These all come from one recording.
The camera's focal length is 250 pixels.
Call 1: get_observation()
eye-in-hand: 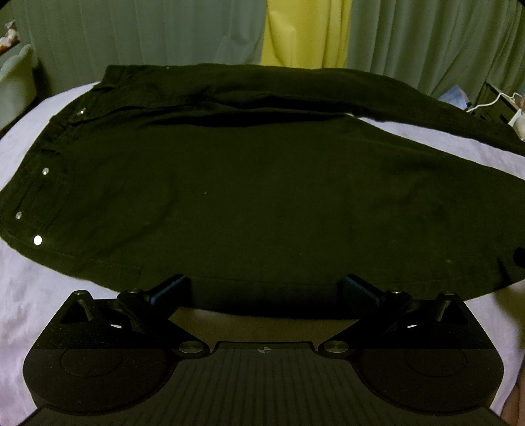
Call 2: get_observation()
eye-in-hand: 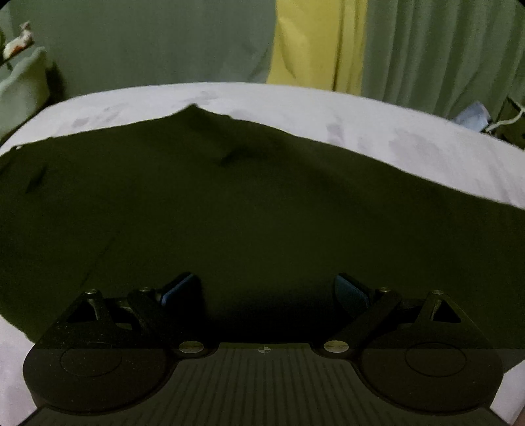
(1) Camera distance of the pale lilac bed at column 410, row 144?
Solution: 28.8 centimetres.
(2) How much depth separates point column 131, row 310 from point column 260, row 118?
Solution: 22.3 centimetres.
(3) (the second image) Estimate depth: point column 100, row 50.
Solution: 82.3 centimetres.
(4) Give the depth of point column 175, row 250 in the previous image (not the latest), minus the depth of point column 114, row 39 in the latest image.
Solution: -63.7 centimetres.
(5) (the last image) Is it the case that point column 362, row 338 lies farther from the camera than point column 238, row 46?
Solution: No.
